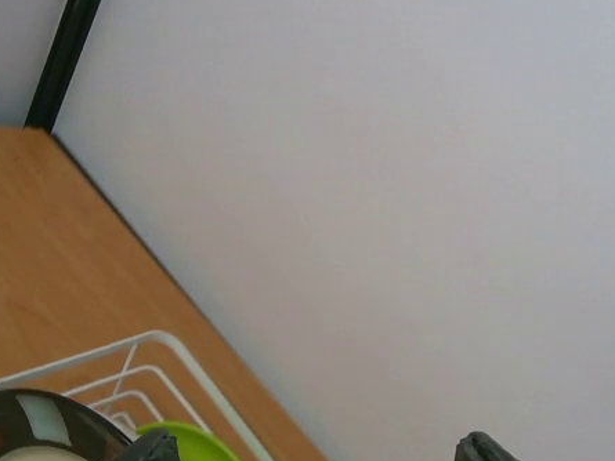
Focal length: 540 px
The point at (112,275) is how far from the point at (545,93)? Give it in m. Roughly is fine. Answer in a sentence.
My estimate is 0.51 metres.
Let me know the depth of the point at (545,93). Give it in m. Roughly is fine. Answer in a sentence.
That's 0.47 metres.
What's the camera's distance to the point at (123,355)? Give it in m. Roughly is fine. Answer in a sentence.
The depth is 0.57 metres.
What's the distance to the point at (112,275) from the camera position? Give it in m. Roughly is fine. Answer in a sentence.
It's about 0.66 metres away.
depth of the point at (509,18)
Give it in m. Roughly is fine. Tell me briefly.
0.49 metres or so.
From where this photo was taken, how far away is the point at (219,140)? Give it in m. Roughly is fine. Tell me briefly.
Estimated at 0.68 metres.
